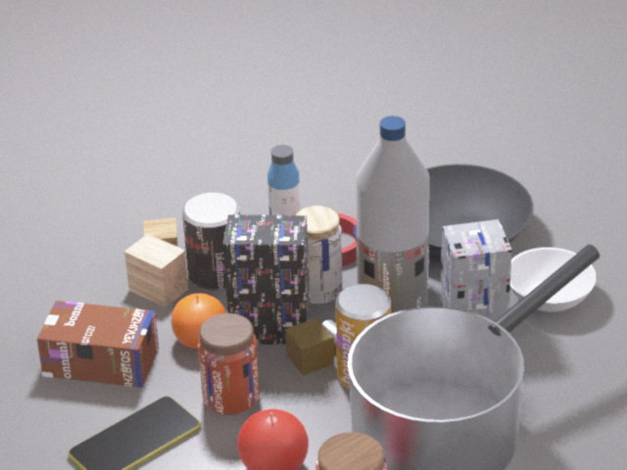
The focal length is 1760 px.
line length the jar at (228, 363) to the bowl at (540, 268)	0.48 m
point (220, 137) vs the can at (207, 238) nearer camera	the can at (207, 238)
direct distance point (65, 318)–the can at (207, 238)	0.21 m
